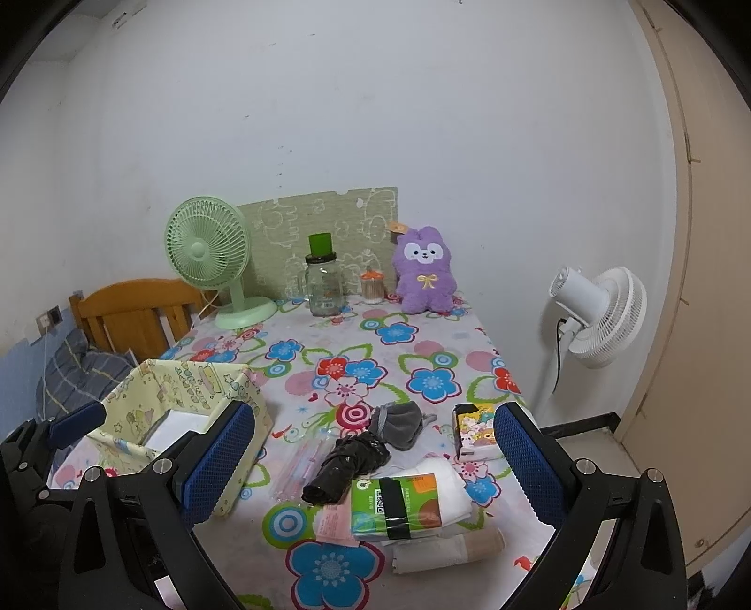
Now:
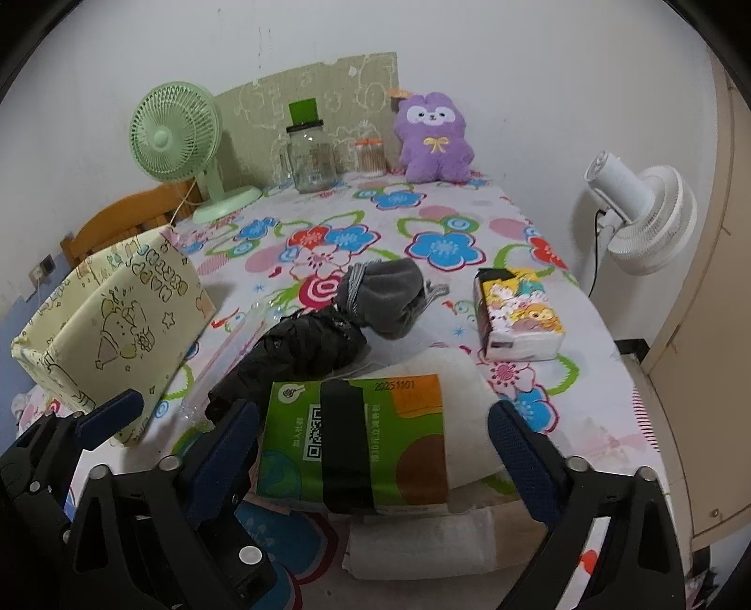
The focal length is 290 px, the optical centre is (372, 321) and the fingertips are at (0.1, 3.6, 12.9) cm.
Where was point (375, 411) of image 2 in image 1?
[406, 490]
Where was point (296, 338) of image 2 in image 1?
[356, 455]
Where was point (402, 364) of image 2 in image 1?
[414, 467]
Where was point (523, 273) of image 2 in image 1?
[483, 407]
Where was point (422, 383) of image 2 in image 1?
[426, 477]
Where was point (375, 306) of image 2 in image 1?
[395, 434]
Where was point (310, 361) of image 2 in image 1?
[361, 466]
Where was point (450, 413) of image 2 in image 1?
[441, 490]
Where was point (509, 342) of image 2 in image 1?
[471, 452]
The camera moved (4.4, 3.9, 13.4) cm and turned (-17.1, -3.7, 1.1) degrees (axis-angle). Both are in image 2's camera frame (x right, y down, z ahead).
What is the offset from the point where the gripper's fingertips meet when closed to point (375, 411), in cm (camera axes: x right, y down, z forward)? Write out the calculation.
Same point in image 1: (406, 490)
Lens distortion: too large to triangulate
Depth ≈ 10.5 cm
Right of the camera = (x - centre x) · depth / focal length = (375 - 372) · 10.5 / 290 = 0.1 cm
Down from the camera = (y - centre y) · depth / focal length = (411 - 321) · 10.5 / 290 = 3.3 cm
Offset = (right, down, depth) - fingertips = (0.1, 3.3, 10.5) - (0.1, 3.6, 12.9) = (0.0, -0.3, -2.4) cm
Would closing now pinch that exact spot? yes
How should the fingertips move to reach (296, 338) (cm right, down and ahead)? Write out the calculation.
Same point in image 1: (356, 455)
Lens distortion: small
Without the rotation = (356, 455) rotated by (17.1, 3.7, -1.1) degrees = (377, 360)
Shift in x = 377 - 296 = 81 px
Pixels from centre = 377 - 372 = 5 px
Depth = (focal length · move right - pixels from centre · move ahead) / shift = (290 · 4.4 - 5 · 13.4) / 81 = (1276 - 67) / 81 = 1209 / 81 = 14.9 cm
Right of the camera = (x - centre x) · depth / focal length = (296 - 372) · 14.9 / 290 = -3.9 cm
Down from the camera = (y - centre y) · depth / focal length = (338 - 321) · 14.9 / 290 = 0.9 cm
Offset = (right, down, depth) - fingertips = (-3.9, 0.9, 14.9) - (0.1, 3.6, 12.9) = (-4.0, -2.7, 2.0) cm
Would closing now pinch that exact spot? no
